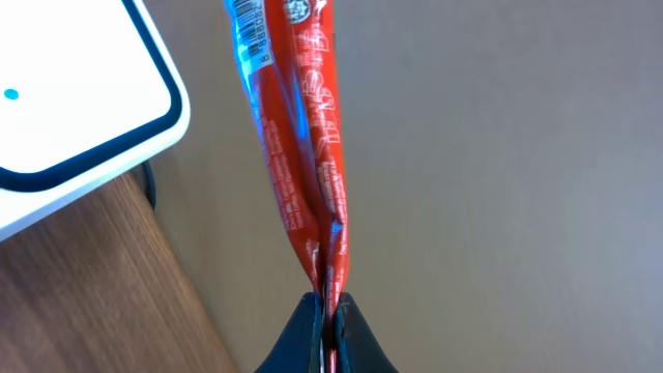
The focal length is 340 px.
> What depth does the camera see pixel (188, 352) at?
9.8 inches.
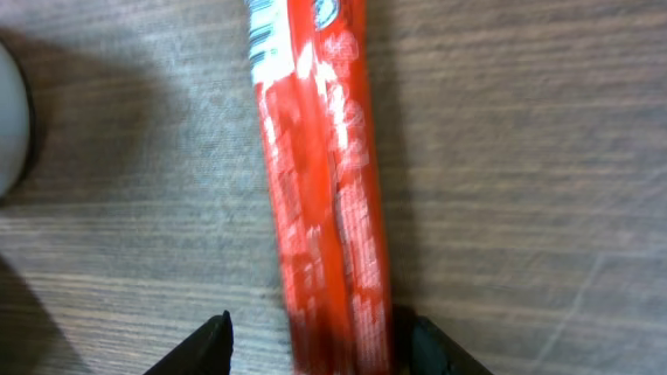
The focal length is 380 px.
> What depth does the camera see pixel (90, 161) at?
4.8 inches.
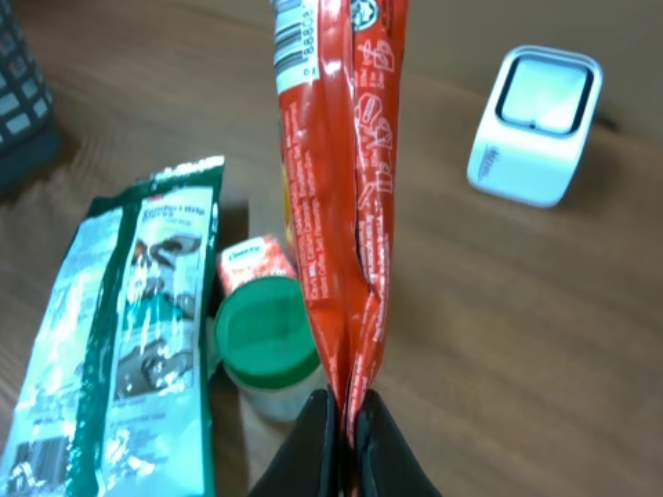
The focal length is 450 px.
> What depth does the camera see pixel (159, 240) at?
13.7 inches.
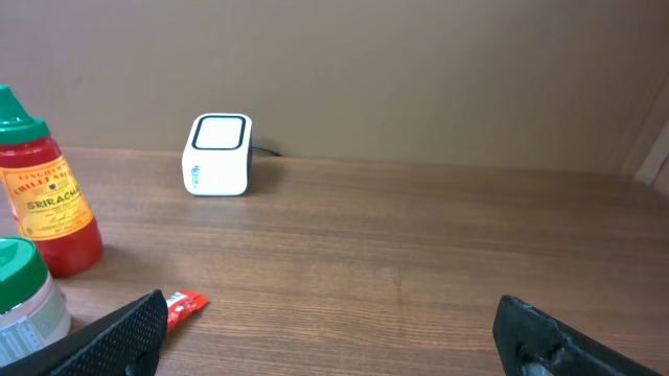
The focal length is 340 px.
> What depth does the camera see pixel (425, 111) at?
23.1 inches.
